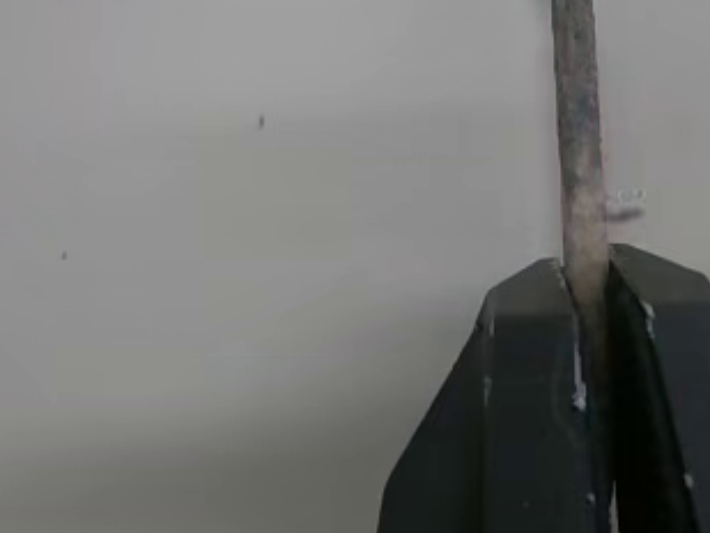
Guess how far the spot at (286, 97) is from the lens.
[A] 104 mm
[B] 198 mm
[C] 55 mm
[A] 104 mm
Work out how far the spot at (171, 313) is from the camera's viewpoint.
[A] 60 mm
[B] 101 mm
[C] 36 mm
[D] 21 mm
[B] 101 mm
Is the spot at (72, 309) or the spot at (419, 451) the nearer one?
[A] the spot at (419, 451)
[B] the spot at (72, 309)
[A] the spot at (419, 451)
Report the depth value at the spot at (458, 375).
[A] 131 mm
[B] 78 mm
[B] 78 mm
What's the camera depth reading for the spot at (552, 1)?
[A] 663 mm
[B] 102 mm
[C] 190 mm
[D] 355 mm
[B] 102 mm
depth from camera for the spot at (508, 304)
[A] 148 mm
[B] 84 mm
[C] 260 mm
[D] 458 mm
[B] 84 mm
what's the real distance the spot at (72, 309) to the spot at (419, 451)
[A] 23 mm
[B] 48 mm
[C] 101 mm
[B] 48 mm
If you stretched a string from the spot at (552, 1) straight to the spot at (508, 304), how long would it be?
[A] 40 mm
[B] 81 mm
[A] 40 mm
